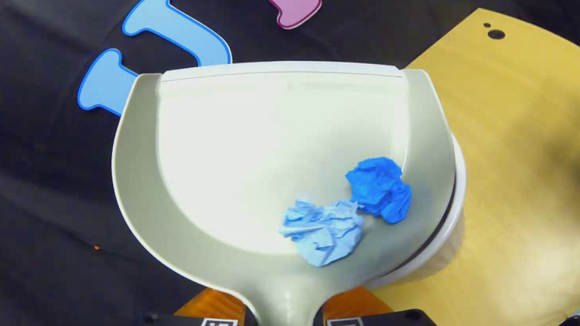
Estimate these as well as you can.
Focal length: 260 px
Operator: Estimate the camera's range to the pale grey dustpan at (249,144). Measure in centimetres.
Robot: 13.9 centimetres.
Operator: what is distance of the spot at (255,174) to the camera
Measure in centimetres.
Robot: 13.7 centimetres.
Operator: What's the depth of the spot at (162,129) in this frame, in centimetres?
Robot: 13.7 centimetres.
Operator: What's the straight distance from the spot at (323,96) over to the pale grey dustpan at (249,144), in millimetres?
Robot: 53 millimetres.
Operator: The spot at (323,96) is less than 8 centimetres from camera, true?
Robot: No.
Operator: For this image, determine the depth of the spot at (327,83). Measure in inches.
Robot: 5.5 inches.
